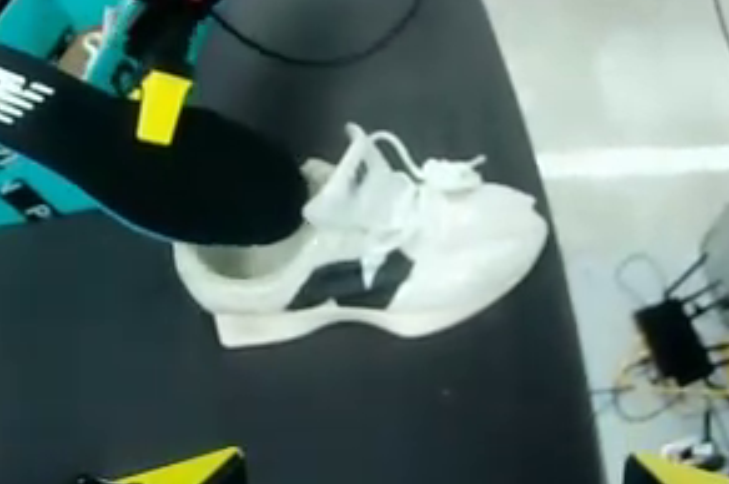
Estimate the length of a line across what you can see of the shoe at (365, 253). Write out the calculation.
True size ≈ 15.8 cm
Opposite edges: (305, 166), (421, 334)
Apparent size = √((421 − 305)² + (334 − 166)²) = 204 px
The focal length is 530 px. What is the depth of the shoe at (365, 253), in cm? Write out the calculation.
Depth = focal length × true size ÷ apparent size = 530 × 15.8 ÷ 204 = 41.0 cm
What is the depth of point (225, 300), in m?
0.360
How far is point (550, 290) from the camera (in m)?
0.439
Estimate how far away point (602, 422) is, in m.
0.989
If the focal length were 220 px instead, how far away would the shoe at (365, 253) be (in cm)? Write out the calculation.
Depth = focal length × true size ÷ apparent size = 220 × 15.8 ÷ 204 = 17.0 cm
